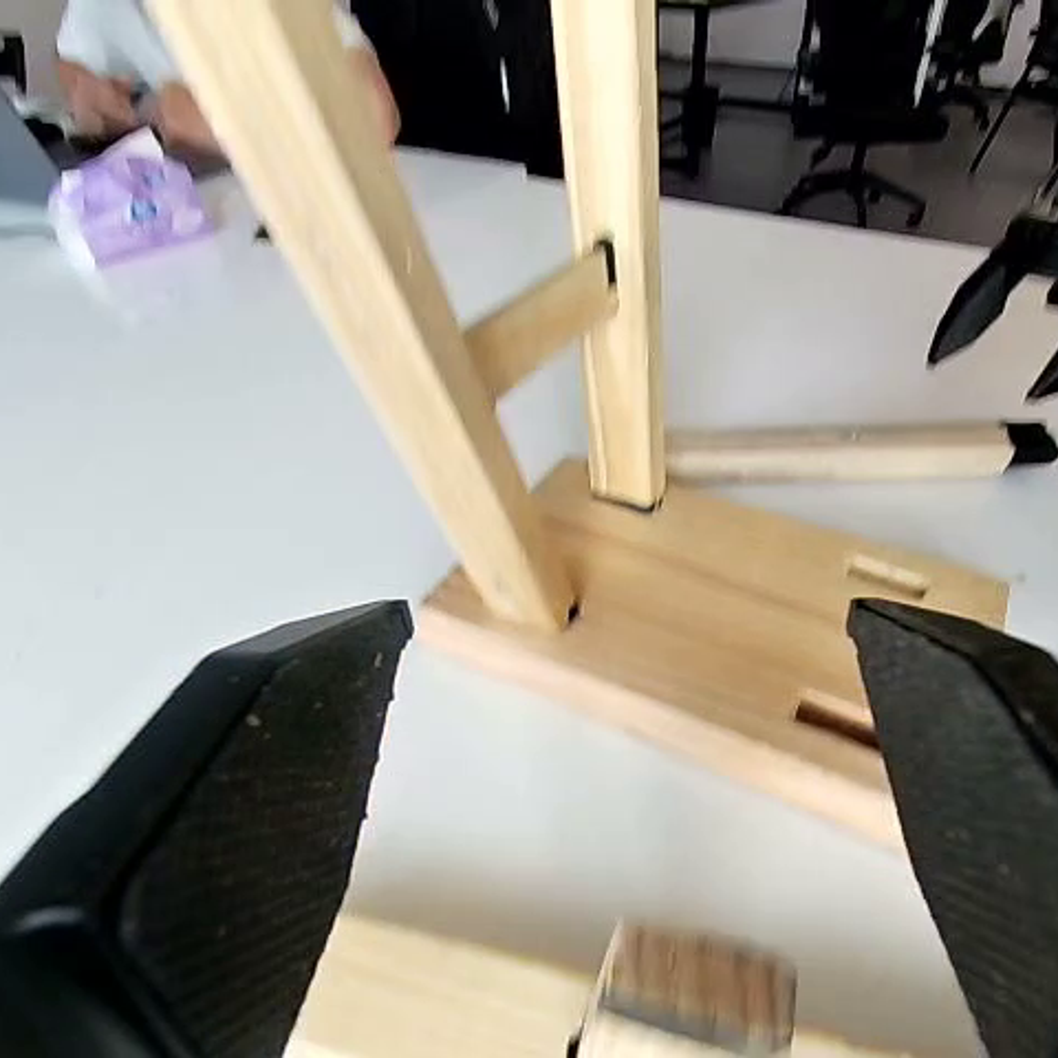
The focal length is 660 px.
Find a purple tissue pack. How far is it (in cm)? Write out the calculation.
Position in the image: (131, 203)
Edges: (56, 234), (191, 175)
Span in the image = sqrt((191 - 56)^2 + (234 - 175)^2) = 147 px
Physical span ≈ 13.7 cm
Depth = focal length * physical span / span in the image = 660 * 13.7 / 147 = 61.5 cm
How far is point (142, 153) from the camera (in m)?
0.646
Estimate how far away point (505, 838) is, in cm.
24.1
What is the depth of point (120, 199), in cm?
62.9
